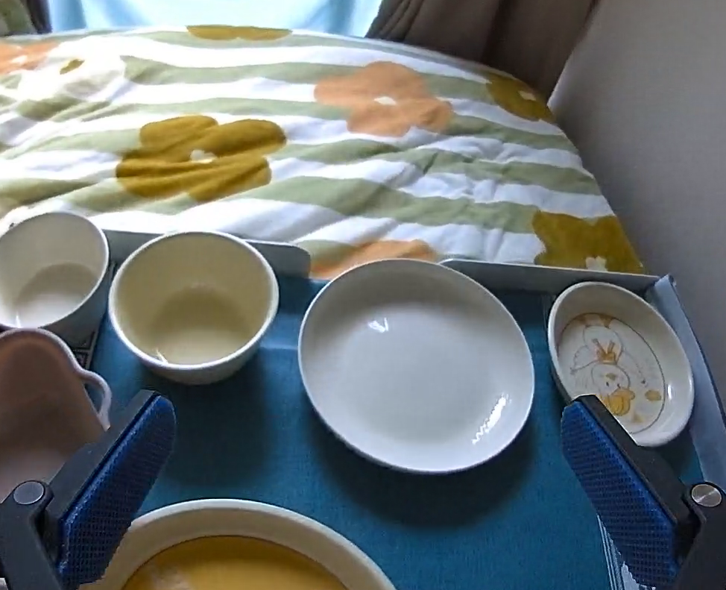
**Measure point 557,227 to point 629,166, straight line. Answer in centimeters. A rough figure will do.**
36

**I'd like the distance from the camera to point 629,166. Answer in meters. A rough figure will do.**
0.93

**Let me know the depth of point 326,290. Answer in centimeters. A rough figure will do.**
35

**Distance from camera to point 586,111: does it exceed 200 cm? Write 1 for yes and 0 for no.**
0

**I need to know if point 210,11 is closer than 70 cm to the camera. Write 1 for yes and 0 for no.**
0

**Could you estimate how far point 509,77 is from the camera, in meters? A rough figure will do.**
1.14

